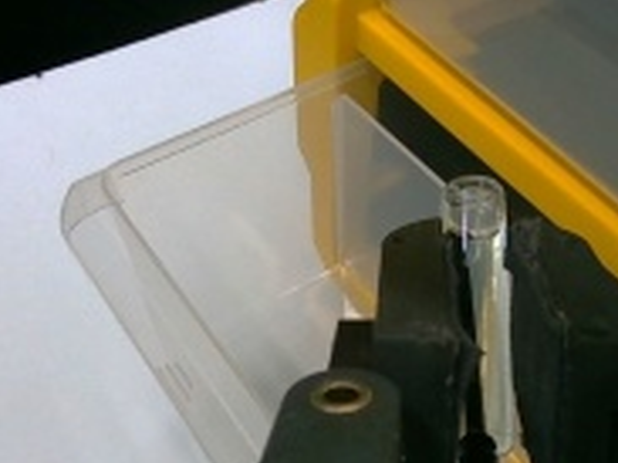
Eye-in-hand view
The spot at pixel [393, 150] is more remote from the camera than the spot at pixel [582, 18] by six centimetres.
In camera coordinates, the spot at pixel [99, 305] has a depth of twenty-eight centimetres.
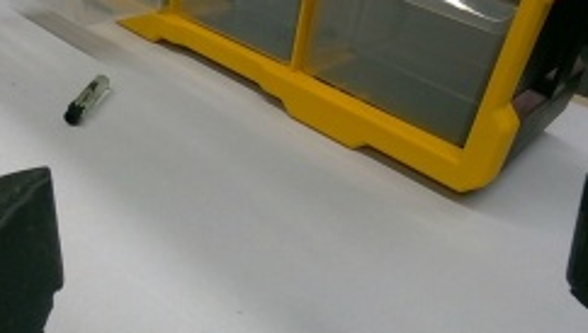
The vial seen at [86, 100] is more remote from the camera than the spot at pixel [523, 305] by seven centimetres.
In camera coordinates, the spot at pixel [297, 103] has a depth of thirty-three centimetres.
